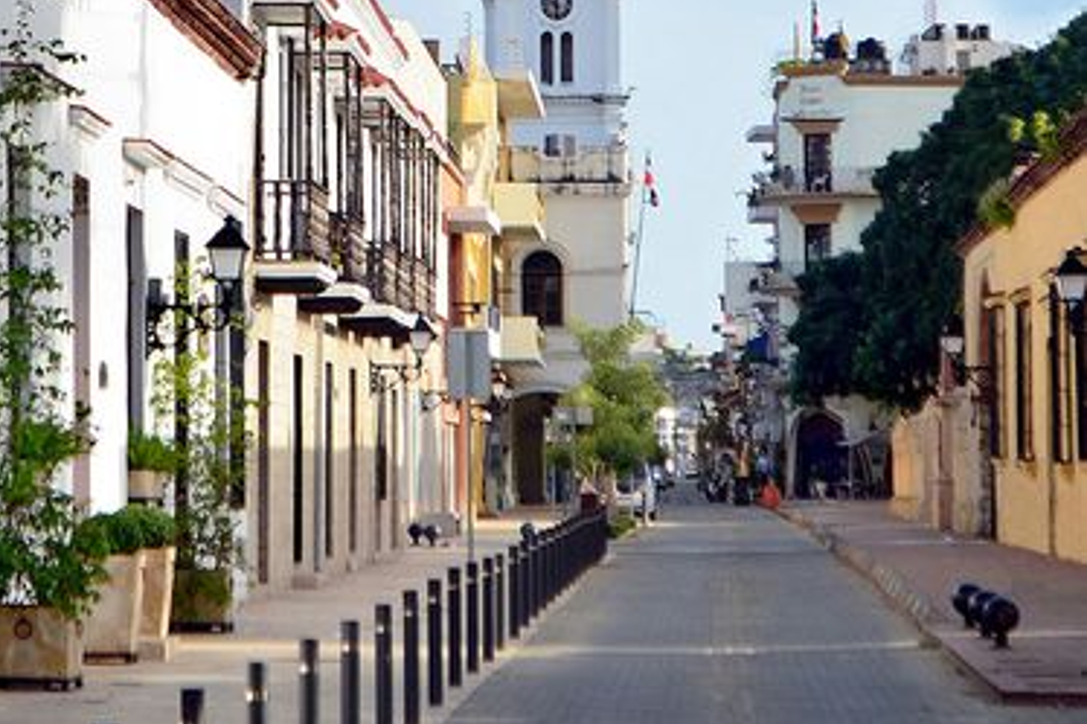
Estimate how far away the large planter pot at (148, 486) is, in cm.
2921.9
